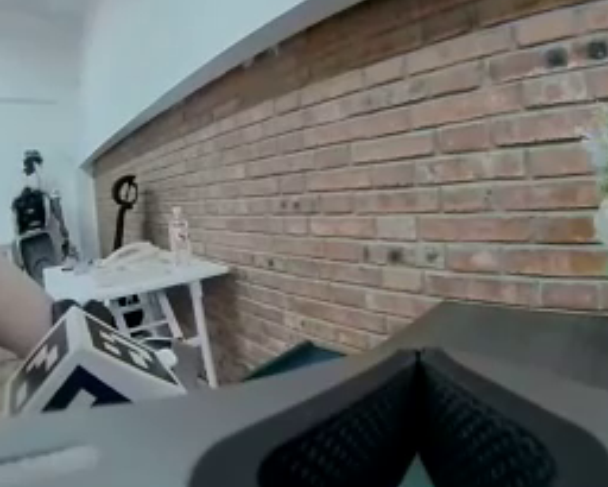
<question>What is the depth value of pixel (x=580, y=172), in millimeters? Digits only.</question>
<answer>432</answer>
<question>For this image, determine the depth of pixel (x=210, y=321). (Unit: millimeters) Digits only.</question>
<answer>1660</answer>
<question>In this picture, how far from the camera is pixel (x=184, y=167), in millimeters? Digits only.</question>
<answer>1623</answer>
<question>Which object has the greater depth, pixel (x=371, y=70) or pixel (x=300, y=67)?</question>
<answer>pixel (x=300, y=67)</answer>
